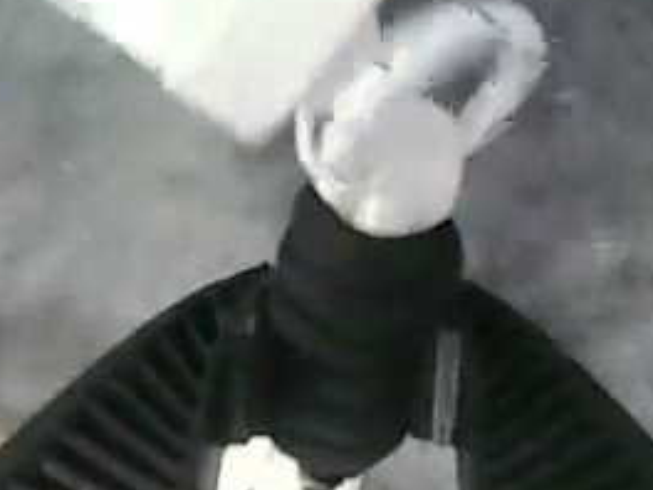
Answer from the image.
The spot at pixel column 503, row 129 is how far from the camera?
12.3 cm
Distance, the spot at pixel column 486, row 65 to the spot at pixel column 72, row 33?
4.6 cm
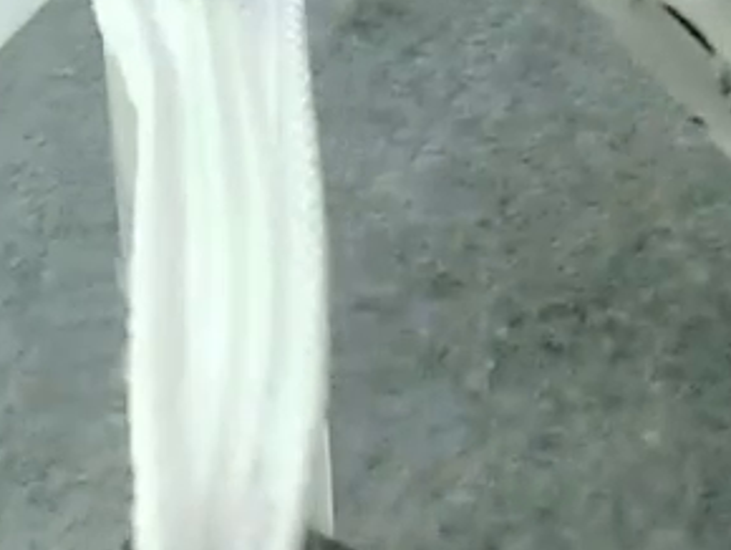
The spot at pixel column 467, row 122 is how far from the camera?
40.3 cm
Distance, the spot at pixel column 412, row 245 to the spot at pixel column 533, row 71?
8.4 cm
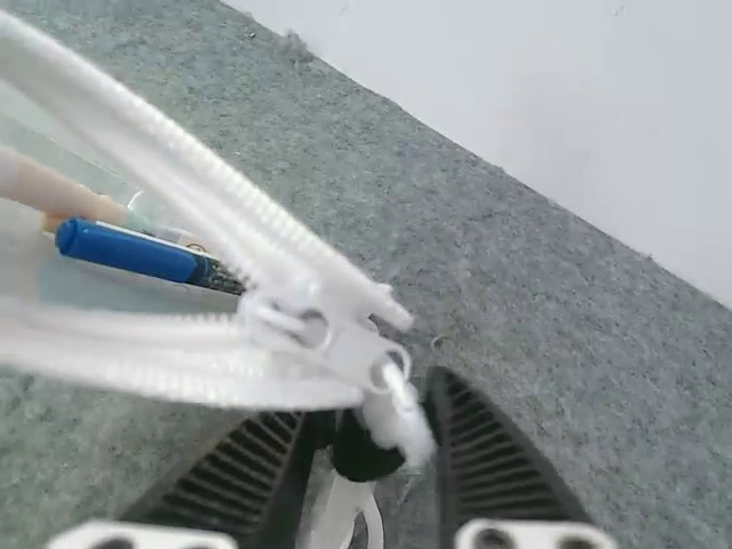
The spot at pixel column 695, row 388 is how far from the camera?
29.0 cm
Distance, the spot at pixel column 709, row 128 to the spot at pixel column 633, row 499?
21.4 cm
